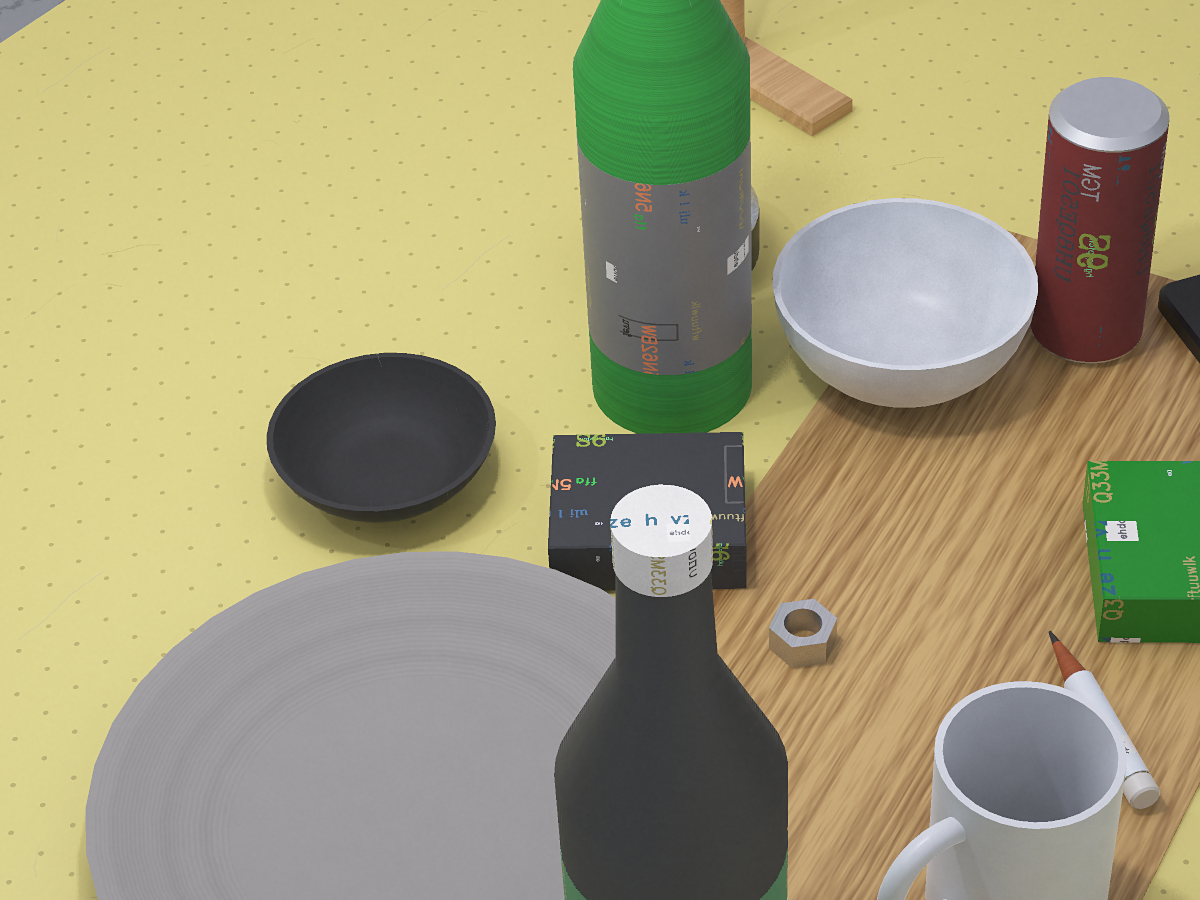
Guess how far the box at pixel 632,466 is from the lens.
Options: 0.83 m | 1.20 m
1.20 m
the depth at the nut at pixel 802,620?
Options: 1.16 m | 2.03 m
1.16 m
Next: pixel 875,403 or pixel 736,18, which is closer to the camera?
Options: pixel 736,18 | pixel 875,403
pixel 875,403
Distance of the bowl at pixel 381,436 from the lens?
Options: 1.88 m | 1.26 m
1.26 m
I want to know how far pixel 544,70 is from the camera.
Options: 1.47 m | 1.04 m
1.47 m
